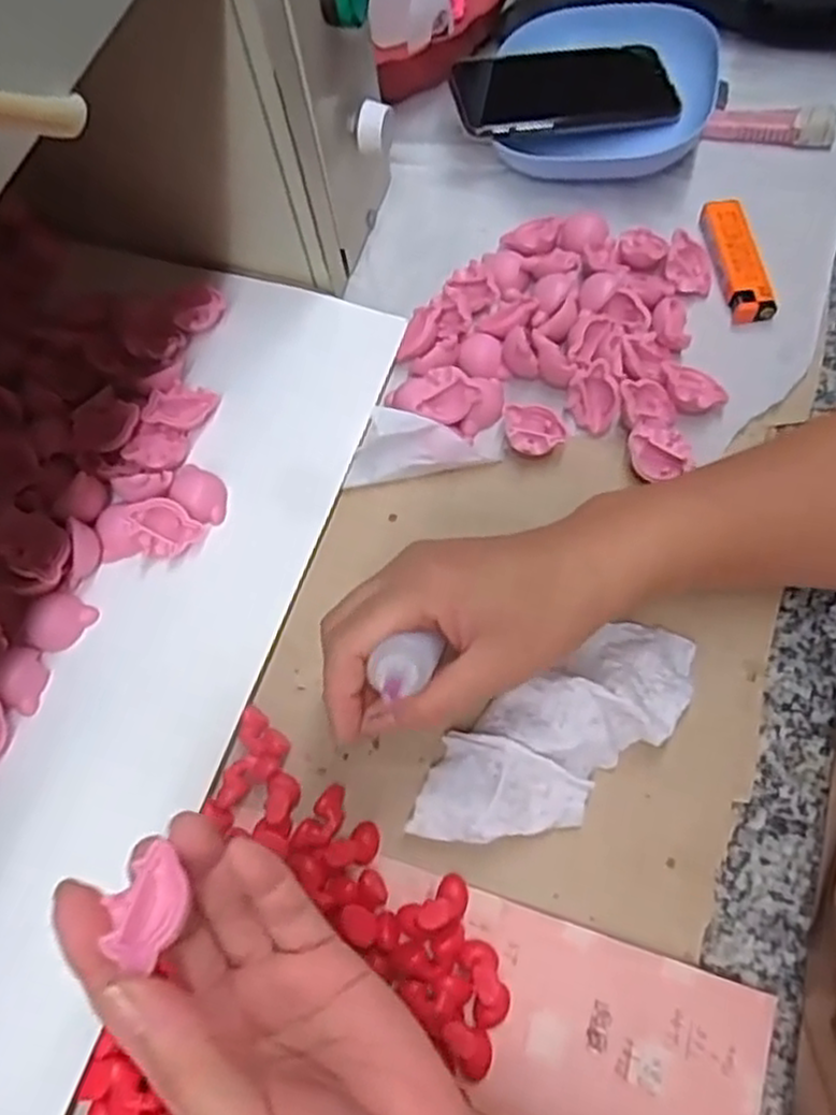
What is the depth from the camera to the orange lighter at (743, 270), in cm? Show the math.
Edges: (716, 200), (758, 322)
True span across the view ~ 7.3 cm
Span in pixels = sqrt((758 - 716)**2 + (322 - 200)**2) = 129 px
Focal length ~ 780 px
Depth = focal length * true span / span in pixels = 780 * 7.3 / 129 = 44.1 cm
